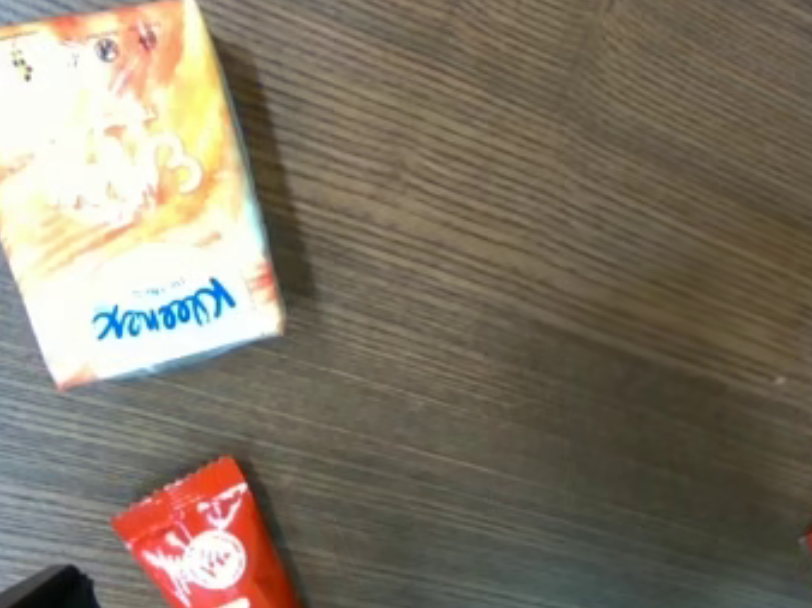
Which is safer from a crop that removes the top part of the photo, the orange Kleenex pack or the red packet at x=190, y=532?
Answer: the red packet
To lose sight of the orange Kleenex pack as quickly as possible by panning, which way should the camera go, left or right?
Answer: right
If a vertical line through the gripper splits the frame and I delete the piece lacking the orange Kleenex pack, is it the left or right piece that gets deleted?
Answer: right
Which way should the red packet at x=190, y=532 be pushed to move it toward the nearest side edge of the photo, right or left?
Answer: left
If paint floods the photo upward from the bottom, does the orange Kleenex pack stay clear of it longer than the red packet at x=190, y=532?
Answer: yes
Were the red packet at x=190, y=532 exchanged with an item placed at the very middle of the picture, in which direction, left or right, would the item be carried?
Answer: left
